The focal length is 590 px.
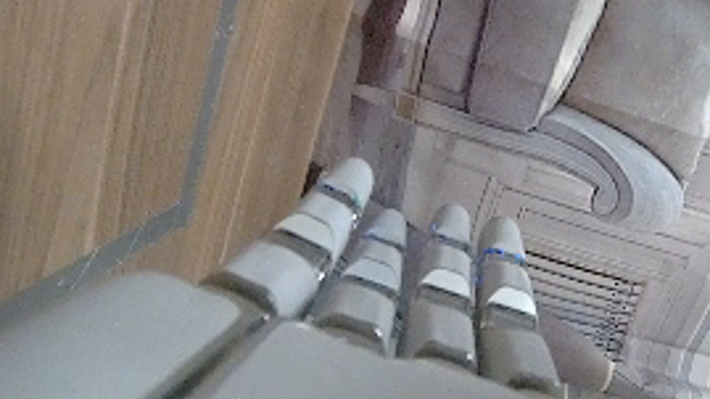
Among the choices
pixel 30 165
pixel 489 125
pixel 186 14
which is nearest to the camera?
pixel 30 165

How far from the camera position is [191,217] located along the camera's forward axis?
0.473 meters

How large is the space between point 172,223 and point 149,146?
0.075m

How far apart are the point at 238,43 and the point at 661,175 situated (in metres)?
0.425

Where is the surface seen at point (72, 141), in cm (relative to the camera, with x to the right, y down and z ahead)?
(-11.9, -2.3, 32.5)

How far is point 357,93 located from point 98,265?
36.1 cm

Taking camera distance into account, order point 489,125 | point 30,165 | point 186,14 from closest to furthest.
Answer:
point 30,165 → point 186,14 → point 489,125

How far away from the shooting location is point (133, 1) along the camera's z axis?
32.4 centimetres

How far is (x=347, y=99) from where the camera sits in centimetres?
69.2

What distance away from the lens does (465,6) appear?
2.018 ft

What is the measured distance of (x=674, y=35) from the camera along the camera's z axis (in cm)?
55.6

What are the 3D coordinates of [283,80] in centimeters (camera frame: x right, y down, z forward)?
(-5.1, -9.1, 54.2)

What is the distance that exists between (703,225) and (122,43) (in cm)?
54.4

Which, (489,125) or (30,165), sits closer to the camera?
(30,165)

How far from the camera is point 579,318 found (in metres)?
0.627

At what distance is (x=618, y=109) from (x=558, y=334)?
23.9 cm

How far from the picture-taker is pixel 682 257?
0.577 m

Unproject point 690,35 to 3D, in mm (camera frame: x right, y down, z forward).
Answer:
(344, -163, 549)

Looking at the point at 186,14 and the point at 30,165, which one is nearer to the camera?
the point at 30,165

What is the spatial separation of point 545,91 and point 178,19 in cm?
36.7

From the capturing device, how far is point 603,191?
1.930 feet

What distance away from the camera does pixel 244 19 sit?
43.9 cm
